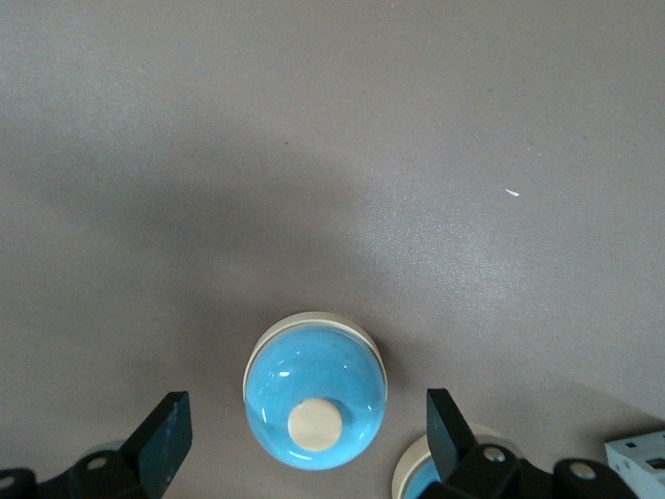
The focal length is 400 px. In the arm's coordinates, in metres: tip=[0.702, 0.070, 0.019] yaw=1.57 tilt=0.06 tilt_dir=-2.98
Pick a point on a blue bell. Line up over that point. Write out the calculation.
Blue bell: at (315, 393)
Where the gripper would land: (308, 397)
Gap right in the picture ≈ 0.004 m
Gap up in the picture ≈ 0.009 m
Picture right, in the arm's axes = (cos(yaw), sin(yaw)) = (cos(1.57), sin(1.57)) = (0.001, 1.000)
Picture up, in the arm's axes = (-sin(yaw), cos(yaw)) = (-1.000, 0.001)
Move = gap right × picture right + gap up × picture up = 0.004 × (0.001, 1.000) + 0.009 × (-1.000, 0.001) = (-0.009, 0.004) m
Goal = tip + move = (0.702, 0.070) + (-0.009, 0.004) = (0.693, 0.074) m
Distance to move = √((-0.009)² + 0.004²) = 0.010 m
Lined up before moving (within 0.02 m)? 0.010 < 0.02, so yes
